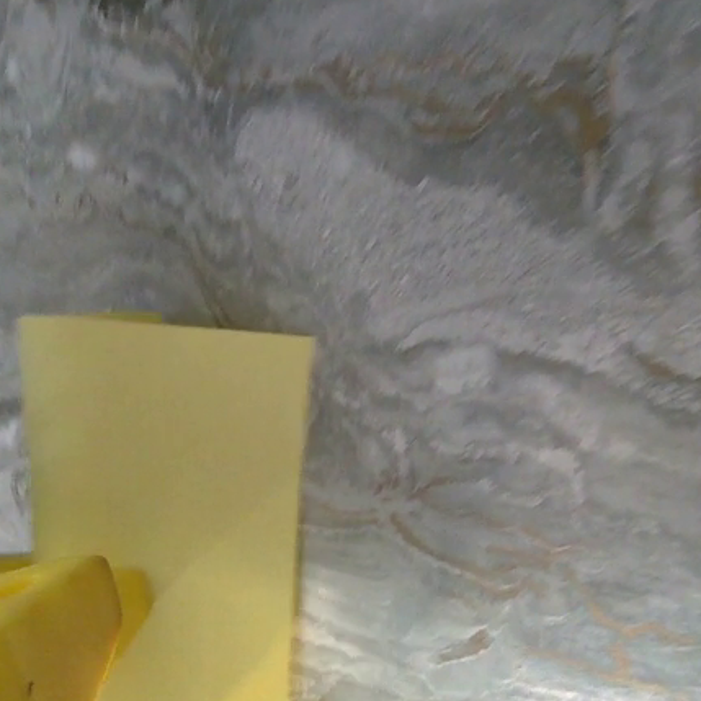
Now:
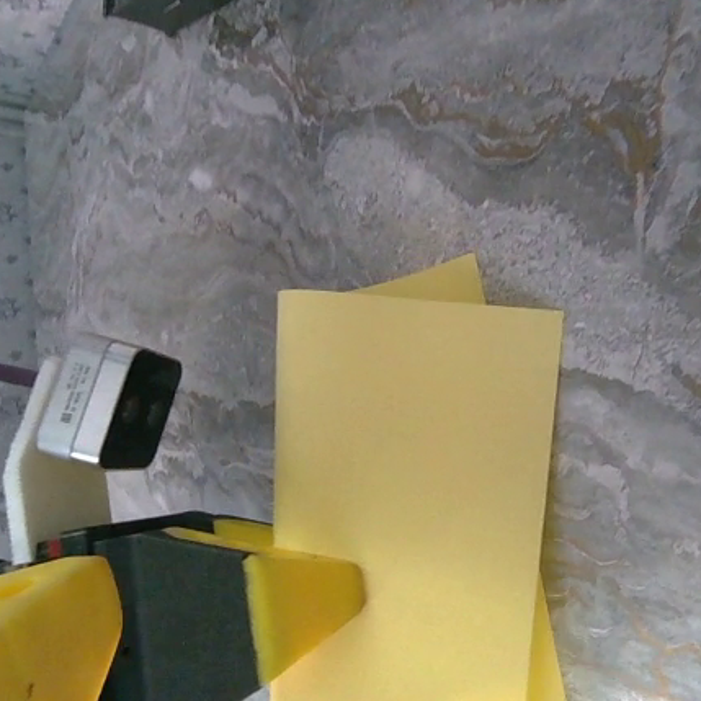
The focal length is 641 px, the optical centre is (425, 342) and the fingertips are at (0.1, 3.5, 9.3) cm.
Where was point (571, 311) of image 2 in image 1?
[517, 294]
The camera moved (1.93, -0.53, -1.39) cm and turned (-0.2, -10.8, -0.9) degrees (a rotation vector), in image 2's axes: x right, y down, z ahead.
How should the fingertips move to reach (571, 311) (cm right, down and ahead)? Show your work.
Match in image 1: (517, 294)
Lens distortion: small
With the camera's turn undone = (517, 294) rotated by (0.2, 10.8, 0.9) degrees = (646, 292)
Shift in x = 646 - 571 = 75 px
Pixels from centre = 646 - 425 = 221 px
Depth = (focal length × move right - pixels from centre × move ahead) / shift = (641 × 1.93 - 221 × (-1.39)) / 75 = (1237.13 - (-307.19)) / 75 = 1544.32 / 75 = 20.6 cm
Right of the camera = (x - centre x) × depth / focal length = (571 - 425) × 20.6 / 641 = 4.7 cm
Down from the camera = (y - centre y) × depth / focal length = (311 - 342) × 20.6 / 641 = -1.0 cm
From the fingertips = (right, down, depth) - fingertips = (4.7, -1.0, 20.6) - (0.1, 3.5, 9.3) = (4.6, -4.5, 11.3) cm
Between the fingers? no
